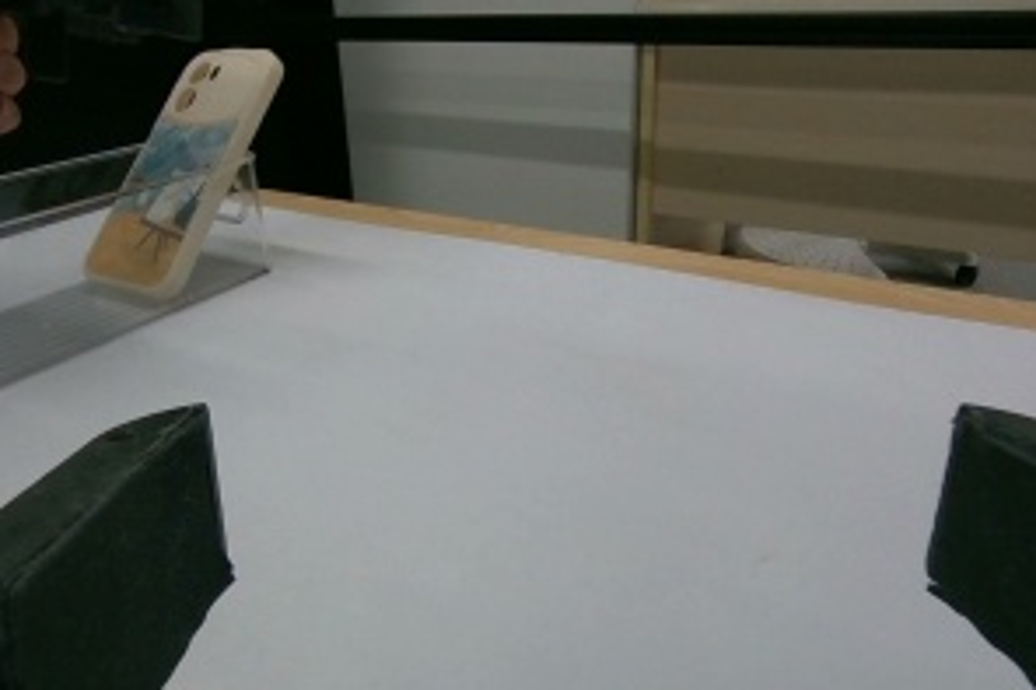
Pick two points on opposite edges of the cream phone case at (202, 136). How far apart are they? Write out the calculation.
Actual size ~ 16.5 cm
Edges: (127, 287), (246, 49)
Size in the image = sqrt((246 - 127)**2 + (287 - 49)**2) = 266 px
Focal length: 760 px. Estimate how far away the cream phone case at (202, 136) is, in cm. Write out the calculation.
Distance = focal length * actual size / size in the image = 760 * 16.5 / 266 = 47.1 cm
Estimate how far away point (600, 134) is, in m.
1.518
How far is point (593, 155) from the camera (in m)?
1.545
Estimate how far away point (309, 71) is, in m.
1.545
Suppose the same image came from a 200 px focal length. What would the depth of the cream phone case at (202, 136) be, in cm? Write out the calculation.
Distance = focal length * actual size / size in the image = 200 * 16.5 / 266 = 12.4 cm
